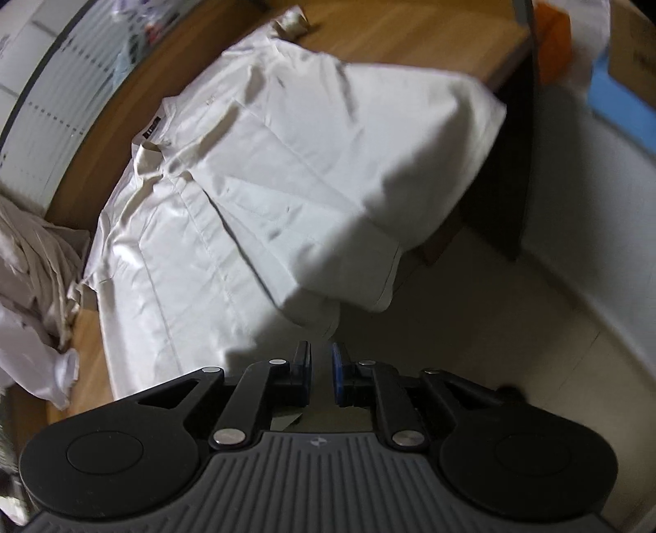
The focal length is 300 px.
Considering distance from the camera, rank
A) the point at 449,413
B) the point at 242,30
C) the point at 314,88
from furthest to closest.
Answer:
the point at 242,30, the point at 314,88, the point at 449,413

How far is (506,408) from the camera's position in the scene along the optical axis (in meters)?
0.06

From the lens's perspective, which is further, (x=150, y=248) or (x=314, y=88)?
(x=150, y=248)

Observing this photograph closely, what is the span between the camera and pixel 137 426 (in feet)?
0.18

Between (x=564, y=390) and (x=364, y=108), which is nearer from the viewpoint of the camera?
(x=364, y=108)

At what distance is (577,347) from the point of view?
648mm

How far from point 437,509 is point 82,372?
25.52 inches

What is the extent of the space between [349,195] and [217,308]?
0.15 m

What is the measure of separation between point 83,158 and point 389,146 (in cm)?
66.2

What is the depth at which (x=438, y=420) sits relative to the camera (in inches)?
2.72

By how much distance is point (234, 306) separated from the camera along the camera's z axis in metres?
0.26

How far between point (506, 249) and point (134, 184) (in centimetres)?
96.9

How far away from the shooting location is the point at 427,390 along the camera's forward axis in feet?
0.26

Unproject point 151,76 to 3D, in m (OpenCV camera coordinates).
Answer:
(-0.365, -0.429, 0.486)

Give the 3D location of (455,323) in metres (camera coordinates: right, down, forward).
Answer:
(0.422, 0.153, 0.876)

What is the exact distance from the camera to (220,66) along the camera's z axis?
18.85 inches

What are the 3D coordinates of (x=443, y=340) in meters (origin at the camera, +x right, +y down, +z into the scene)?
(0.383, 0.206, 0.881)

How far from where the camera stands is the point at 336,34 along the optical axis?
330mm

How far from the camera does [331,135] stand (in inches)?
10.29

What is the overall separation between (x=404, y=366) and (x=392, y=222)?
30.96 inches

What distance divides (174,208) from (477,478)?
1.368ft

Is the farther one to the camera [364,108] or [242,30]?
[242,30]

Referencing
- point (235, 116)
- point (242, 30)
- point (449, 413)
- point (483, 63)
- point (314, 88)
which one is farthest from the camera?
point (242, 30)
